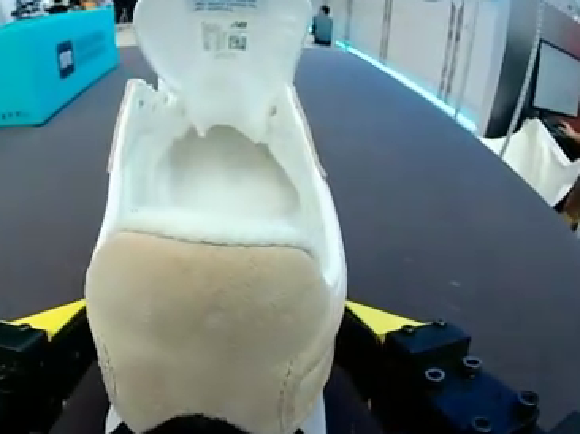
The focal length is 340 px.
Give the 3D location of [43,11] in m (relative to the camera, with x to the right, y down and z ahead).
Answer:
(-5.014, -4.313, 4.634)

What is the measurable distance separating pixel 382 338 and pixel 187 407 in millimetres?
51

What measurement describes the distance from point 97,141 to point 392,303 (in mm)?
330

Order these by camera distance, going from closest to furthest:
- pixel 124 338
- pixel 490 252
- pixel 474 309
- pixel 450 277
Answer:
pixel 124 338
pixel 474 309
pixel 450 277
pixel 490 252

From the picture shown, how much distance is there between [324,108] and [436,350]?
1.448ft

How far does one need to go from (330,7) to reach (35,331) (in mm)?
6598

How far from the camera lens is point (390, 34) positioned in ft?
14.207

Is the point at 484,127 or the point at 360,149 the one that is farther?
the point at 484,127

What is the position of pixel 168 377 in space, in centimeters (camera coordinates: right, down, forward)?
(-2.5, 3.7, 6.5)

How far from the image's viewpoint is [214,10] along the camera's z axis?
114 millimetres

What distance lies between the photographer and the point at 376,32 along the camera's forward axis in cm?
469.2

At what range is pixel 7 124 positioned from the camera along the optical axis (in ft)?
1.060

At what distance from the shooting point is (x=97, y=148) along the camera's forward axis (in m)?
0.307

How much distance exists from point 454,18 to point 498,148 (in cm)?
266.0

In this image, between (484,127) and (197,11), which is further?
(484,127)

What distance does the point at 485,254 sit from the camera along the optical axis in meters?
0.250

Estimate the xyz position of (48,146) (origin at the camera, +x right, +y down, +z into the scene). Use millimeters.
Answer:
(-269, -75, 300)

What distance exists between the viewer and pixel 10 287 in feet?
0.504

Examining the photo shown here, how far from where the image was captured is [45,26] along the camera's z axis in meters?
0.301

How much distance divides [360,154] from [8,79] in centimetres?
45.0

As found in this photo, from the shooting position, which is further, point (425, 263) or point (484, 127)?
point (484, 127)

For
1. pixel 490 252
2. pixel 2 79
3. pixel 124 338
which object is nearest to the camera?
pixel 124 338

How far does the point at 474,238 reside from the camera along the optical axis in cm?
26.5
